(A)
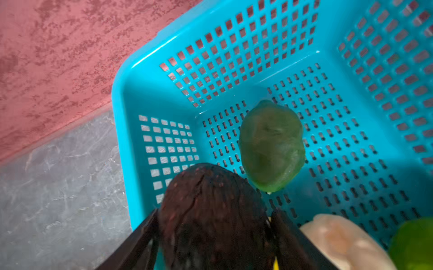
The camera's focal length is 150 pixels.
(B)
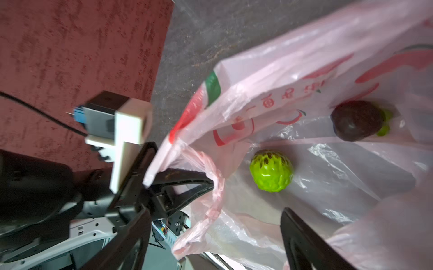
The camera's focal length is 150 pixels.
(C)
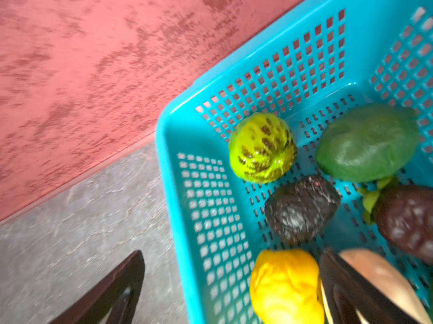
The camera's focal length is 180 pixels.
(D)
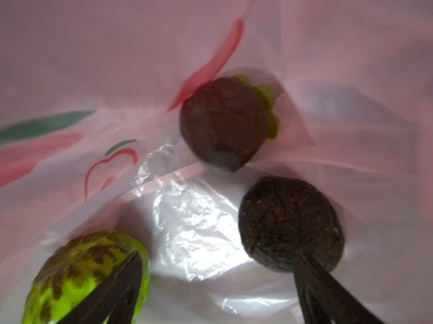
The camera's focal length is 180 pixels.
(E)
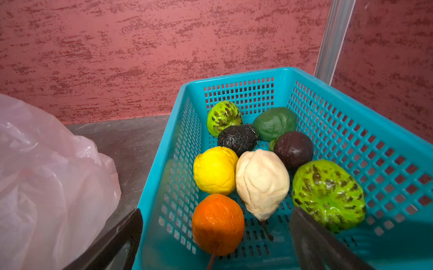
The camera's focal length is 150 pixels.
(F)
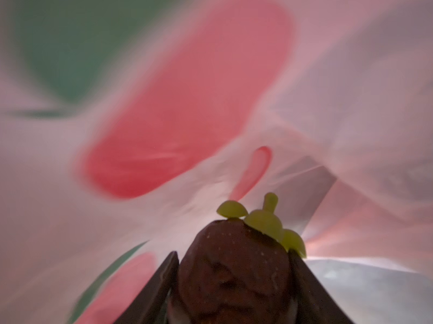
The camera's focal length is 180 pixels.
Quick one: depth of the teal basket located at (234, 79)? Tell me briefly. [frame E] Estimated at 353 mm.
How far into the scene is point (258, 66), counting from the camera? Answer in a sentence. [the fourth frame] The camera is 147 mm from point (258, 66).
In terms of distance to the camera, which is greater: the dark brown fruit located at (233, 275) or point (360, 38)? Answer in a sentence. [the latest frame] It's point (360, 38).
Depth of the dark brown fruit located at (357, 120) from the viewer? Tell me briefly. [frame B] Looks like 216 mm.
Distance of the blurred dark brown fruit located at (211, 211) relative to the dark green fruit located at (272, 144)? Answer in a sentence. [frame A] The distance is about 86 mm.
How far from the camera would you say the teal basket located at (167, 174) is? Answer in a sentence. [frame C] It's about 187 mm away.
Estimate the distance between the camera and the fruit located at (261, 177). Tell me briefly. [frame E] Depth: 181 mm.
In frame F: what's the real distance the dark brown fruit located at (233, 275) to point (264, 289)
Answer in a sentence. I'd say 14 mm.
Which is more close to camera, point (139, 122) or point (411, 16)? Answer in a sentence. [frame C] Point (411, 16) is in front.
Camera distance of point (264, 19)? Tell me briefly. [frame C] 227 mm or so.
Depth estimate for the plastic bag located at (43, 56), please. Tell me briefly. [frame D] About 169 mm from the camera.
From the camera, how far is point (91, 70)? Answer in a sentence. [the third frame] The depth is 239 mm.
